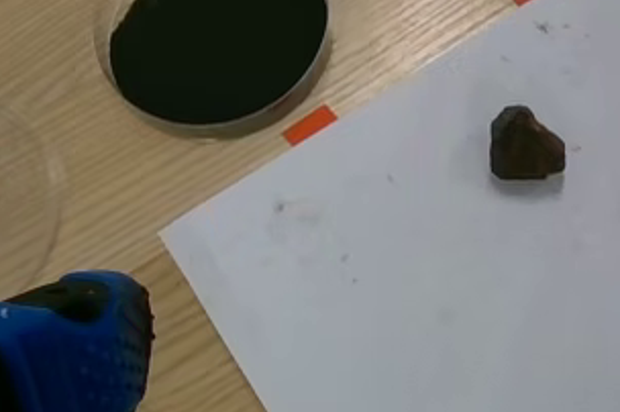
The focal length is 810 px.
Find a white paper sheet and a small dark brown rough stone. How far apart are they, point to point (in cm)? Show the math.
White paper sheet: pixel (531, 388), depth ≈ 27.1 cm
Small dark brown rough stone: pixel (527, 147), depth ≈ 27.4 cm
Difference in the image plane ≈ 8.2 cm
Depth difference = 27.4 - 27.1 = 0.3 cm
Distance = √(difference in the image plane² + depth difference²) = √(8.2² + 0.3²) = 8.2 cm
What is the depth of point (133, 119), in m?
0.299
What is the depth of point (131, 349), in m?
0.107
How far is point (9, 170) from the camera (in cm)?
29.7
